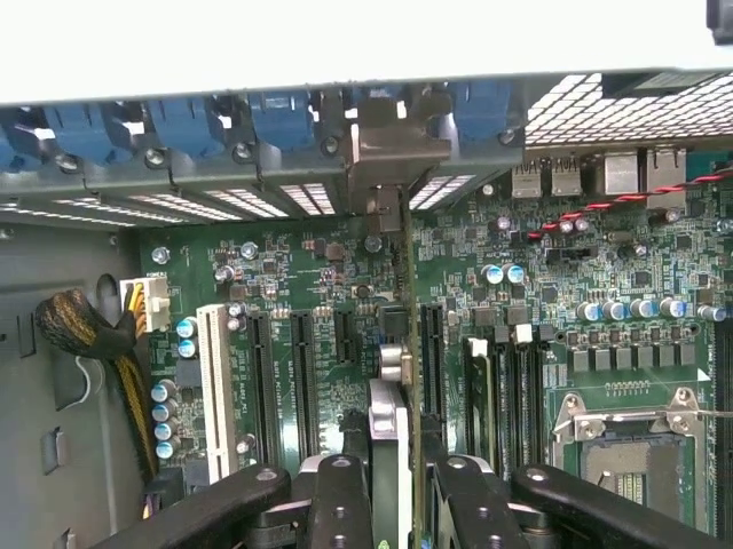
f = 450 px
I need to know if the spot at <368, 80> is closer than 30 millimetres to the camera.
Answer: No
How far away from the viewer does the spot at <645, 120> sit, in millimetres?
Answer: Approx. 151 millimetres
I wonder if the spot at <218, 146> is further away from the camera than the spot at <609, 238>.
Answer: No
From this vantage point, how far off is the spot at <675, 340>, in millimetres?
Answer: Approx. 218 millimetres
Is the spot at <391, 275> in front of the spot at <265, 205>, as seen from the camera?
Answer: No
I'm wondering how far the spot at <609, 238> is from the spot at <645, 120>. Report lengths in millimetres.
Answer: Approx. 76 millimetres
